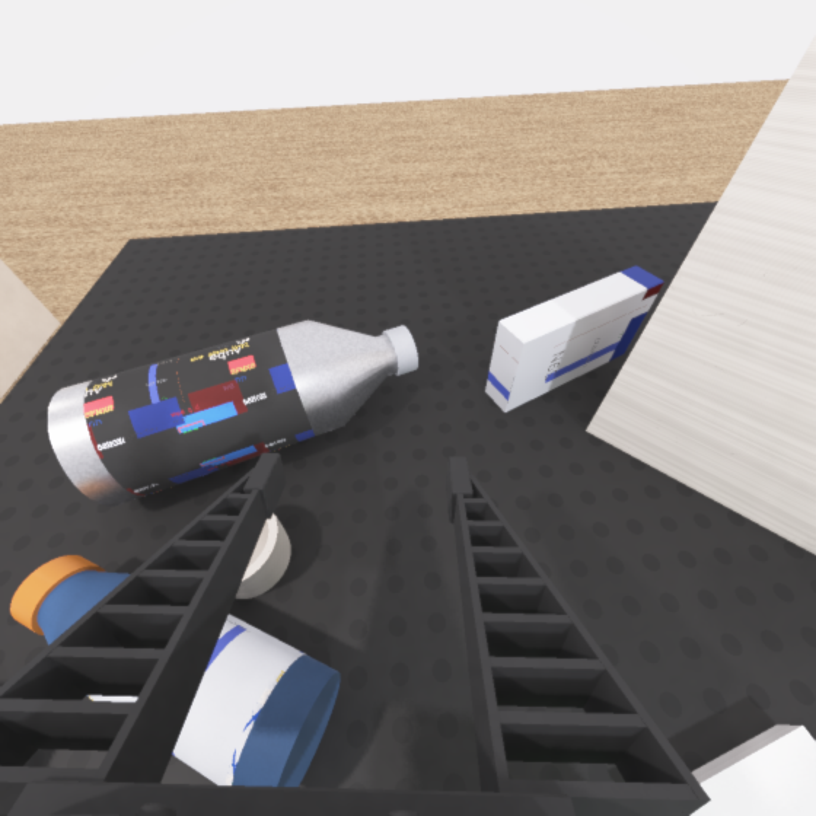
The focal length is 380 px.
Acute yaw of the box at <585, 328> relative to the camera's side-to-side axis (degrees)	29
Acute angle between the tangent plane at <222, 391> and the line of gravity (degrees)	57
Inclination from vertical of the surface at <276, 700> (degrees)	72
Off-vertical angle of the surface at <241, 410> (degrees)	37
